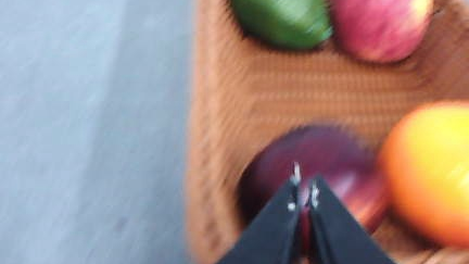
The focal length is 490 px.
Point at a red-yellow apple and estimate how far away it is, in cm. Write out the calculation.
Position in the image: (383, 10)
Edges: (331, 7), (430, 19)
Size in pixels = sqrt((430 - 331)**2 + (19 - 7)**2) = 100 px
Real size ~ 7.2 cm
Distance = focal length * real size / size in pixels = 490 * 7.2 / 100 = 35.3 cm
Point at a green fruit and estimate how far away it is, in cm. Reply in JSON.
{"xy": [281, 5], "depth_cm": 34.5}
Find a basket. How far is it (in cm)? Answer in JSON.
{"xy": [230, 107], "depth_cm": 27.2}
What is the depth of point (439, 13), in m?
0.38
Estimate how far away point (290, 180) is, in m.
0.12
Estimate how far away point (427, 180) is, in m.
0.23
